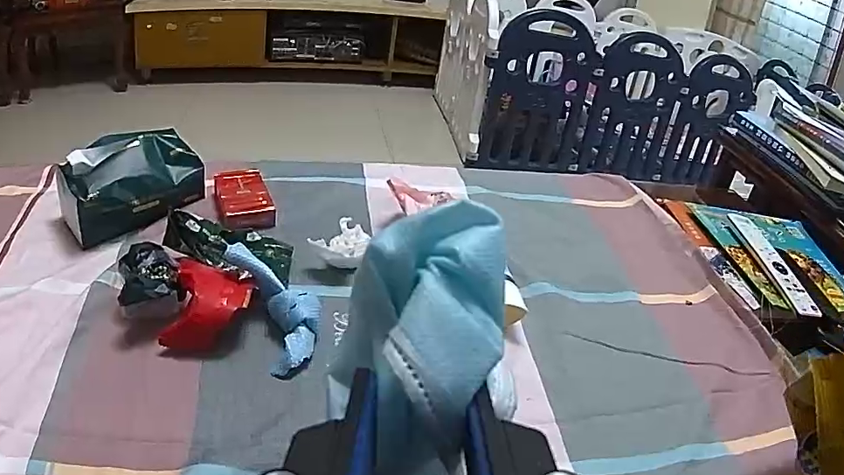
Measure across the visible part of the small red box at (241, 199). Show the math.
True size ~ 6.4 cm
Opposite edges: (215, 201), (272, 198)
Apparent size = sqrt((272 - 215)**2 + (201 - 198)**2) = 57 px
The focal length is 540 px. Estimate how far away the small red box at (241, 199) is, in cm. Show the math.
Distance from the camera = focal length * true size / apparent size = 540 * 6.4 / 57 = 60.6 cm
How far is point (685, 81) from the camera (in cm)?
172.0
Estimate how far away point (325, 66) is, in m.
2.359
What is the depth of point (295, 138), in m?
1.900
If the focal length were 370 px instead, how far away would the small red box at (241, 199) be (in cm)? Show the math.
Distance from the camera = focal length * true size / apparent size = 370 * 6.4 / 57 = 41.5 cm
